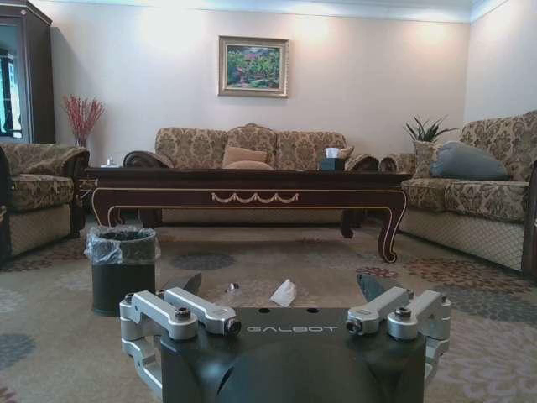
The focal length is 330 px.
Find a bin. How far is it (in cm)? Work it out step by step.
Pixel: (123, 252)
Edges: (92, 271), (154, 271)
Size in pixels = 154 - 92 = 62 px
Physical size ≈ 20.6 cm
Depth = focal length * physical size / size in pixels = 330 * 20.6 / 62 = 109.6 cm
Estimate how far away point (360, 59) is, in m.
3.867
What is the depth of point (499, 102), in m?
3.535
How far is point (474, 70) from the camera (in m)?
3.888
